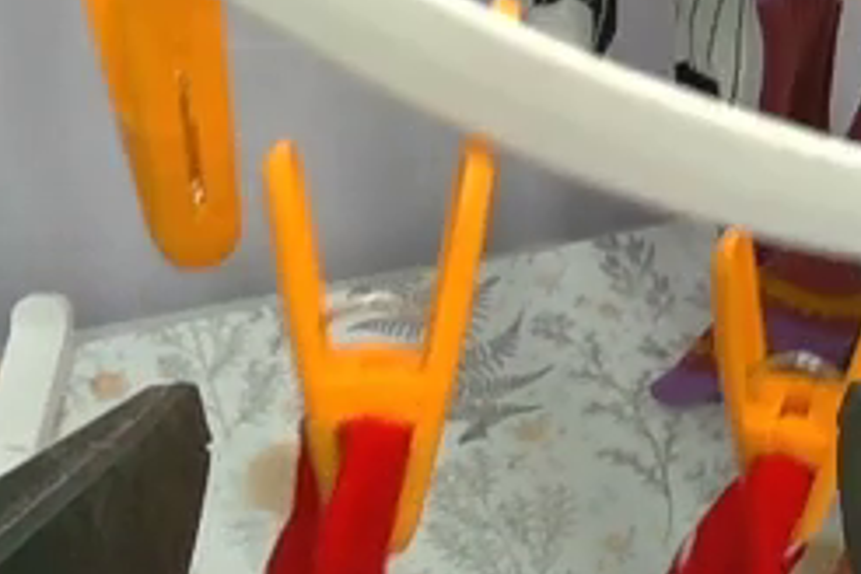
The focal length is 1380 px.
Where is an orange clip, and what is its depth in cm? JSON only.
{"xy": [159, 22], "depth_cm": 21.1}
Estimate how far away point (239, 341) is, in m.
0.75
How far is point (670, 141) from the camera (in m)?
0.17
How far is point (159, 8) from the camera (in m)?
0.21
